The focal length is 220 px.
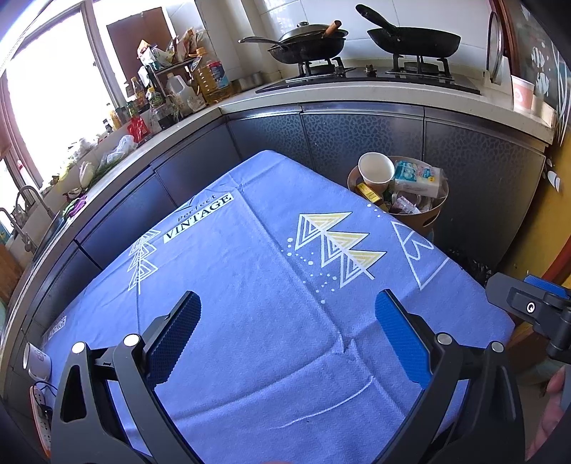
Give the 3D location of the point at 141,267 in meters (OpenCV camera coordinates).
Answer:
(-0.281, 0.064, 0.355)

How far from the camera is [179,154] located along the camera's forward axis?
69.6 centimetres

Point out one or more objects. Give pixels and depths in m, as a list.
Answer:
- dark cabinet fronts (357, 136): 0.548 m
- blue tablecloth (250, 286): 0.268 m

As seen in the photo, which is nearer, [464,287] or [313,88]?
[464,287]

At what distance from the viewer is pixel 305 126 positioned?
2.056 ft

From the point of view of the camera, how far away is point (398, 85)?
38.0 cm

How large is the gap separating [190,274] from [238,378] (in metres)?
0.175

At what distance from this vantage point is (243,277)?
0.279 meters

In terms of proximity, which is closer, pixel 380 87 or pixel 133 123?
pixel 380 87

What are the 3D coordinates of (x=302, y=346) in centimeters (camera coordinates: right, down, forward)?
(1.5, 11.3, 20.3)

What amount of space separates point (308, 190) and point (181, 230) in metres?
0.251

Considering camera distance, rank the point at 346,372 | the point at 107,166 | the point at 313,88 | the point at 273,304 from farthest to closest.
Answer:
1. the point at 107,166
2. the point at 313,88
3. the point at 273,304
4. the point at 346,372

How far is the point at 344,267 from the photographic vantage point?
0.816 ft

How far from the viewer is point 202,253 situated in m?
0.331

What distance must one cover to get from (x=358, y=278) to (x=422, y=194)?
23.4 centimetres

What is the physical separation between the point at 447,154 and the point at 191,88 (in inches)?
44.30

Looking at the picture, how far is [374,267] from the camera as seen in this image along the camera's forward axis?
9.34 inches

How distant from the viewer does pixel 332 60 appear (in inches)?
25.53
